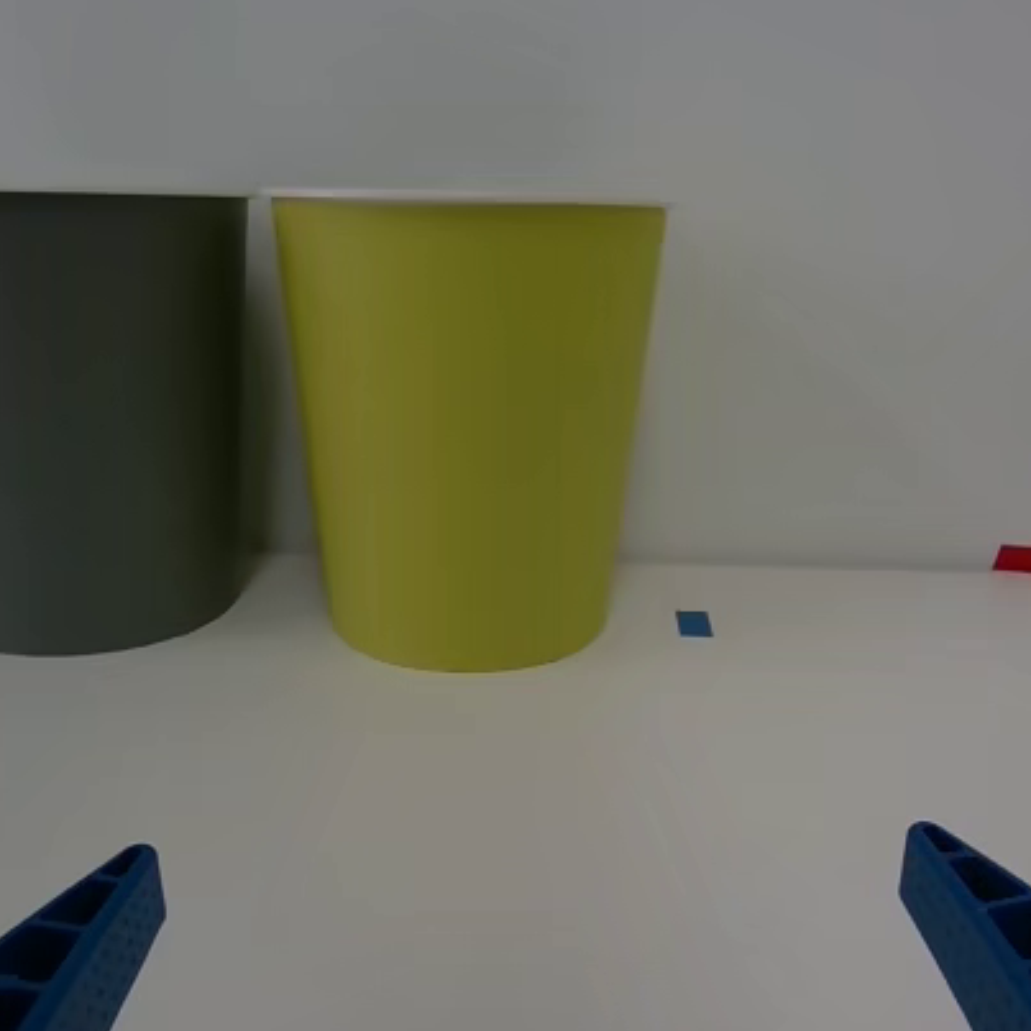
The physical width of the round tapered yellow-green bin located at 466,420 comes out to 16.3 centimetres.
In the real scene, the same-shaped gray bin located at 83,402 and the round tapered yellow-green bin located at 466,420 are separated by 18.2 centimetres, point to point.
